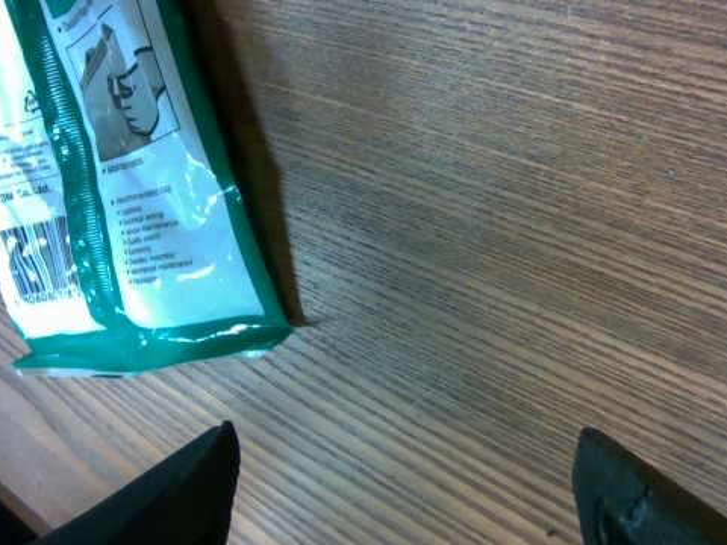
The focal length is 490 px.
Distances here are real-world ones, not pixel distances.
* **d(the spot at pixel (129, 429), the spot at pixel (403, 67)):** 21 cm
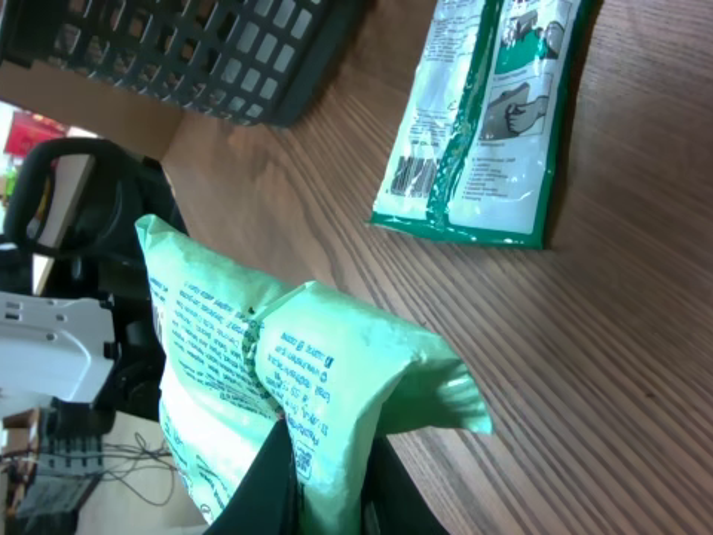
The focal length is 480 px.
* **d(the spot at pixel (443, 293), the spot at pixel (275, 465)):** 29 cm
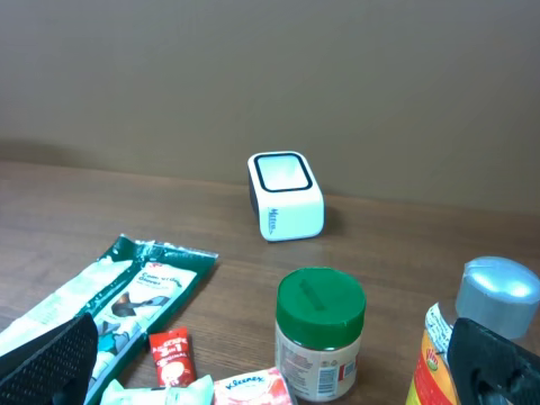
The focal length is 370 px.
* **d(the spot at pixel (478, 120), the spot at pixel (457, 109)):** 4 cm
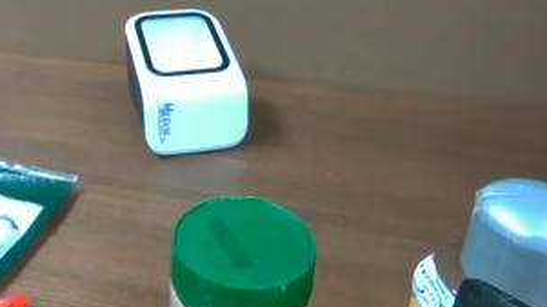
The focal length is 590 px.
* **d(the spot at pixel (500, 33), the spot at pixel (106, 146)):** 39 cm
